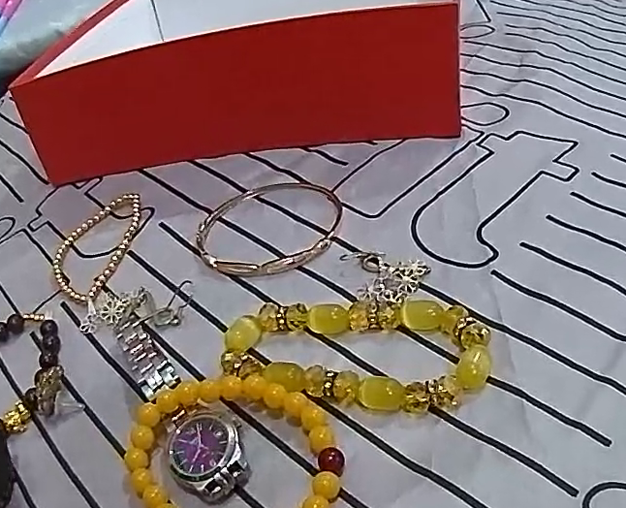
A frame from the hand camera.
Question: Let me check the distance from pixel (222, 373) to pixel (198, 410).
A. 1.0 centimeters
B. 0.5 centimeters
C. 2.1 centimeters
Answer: C

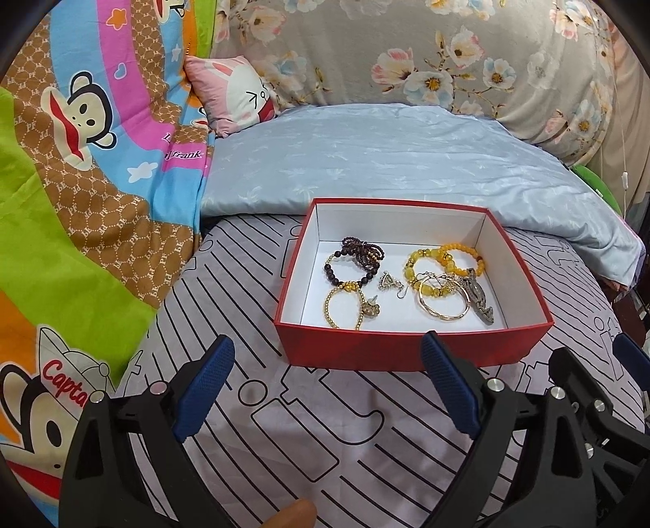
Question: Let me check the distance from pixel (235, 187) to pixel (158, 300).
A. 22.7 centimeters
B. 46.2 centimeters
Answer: A

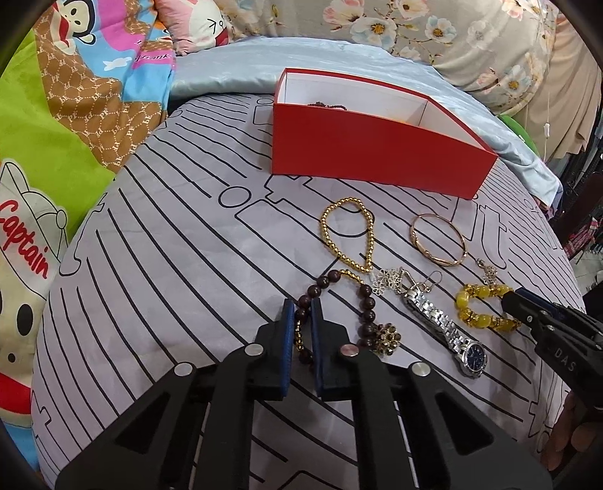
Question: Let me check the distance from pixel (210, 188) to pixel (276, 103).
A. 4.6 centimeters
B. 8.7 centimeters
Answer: B

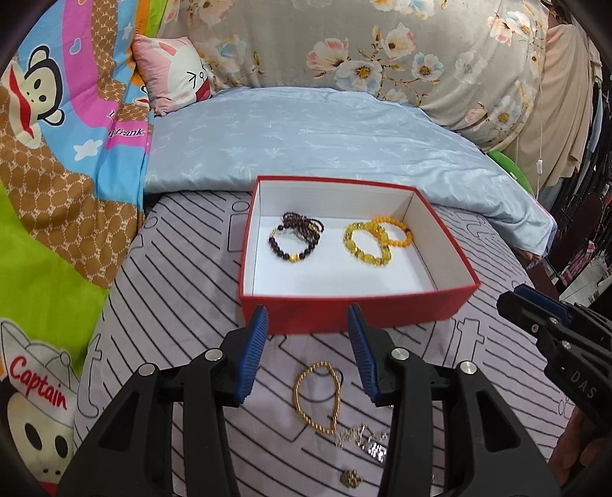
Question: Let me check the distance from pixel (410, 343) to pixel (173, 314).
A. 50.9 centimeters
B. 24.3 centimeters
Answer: B

